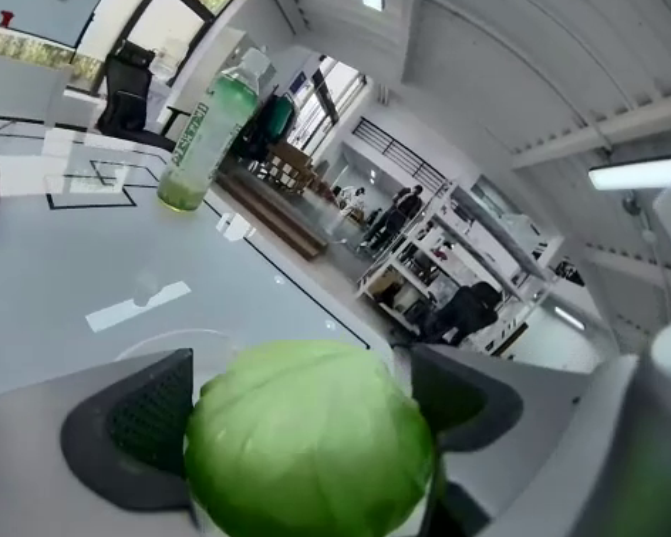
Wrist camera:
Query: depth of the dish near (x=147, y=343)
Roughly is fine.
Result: around 0.1 metres
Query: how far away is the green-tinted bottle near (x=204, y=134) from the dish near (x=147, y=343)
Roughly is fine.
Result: around 0.2 metres
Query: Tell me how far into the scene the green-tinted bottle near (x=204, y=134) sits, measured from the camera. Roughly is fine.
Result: around 0.2 metres
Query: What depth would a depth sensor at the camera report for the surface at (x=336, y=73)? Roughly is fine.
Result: around 4.4 metres
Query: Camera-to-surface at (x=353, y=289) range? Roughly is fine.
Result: around 2.9 metres
